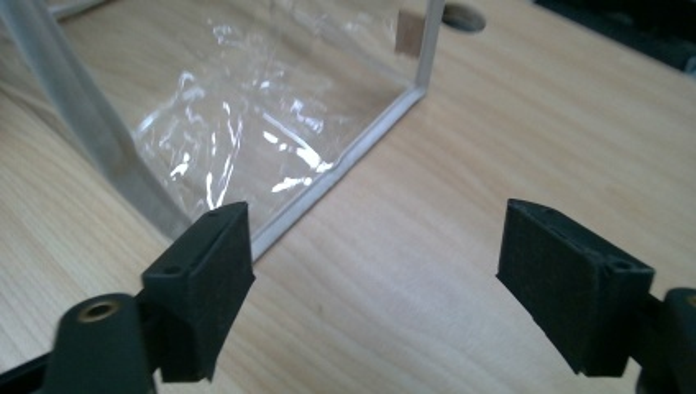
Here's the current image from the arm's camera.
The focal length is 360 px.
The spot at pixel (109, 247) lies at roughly 7.2 in from the camera.
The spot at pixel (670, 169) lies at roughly 10.3 in from the camera.
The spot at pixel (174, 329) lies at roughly 2.6 in from the camera.
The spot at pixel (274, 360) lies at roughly 6.5 in from the camera.
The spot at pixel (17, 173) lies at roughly 7.7 in from the camera.
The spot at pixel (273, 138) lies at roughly 9.2 in from the camera.
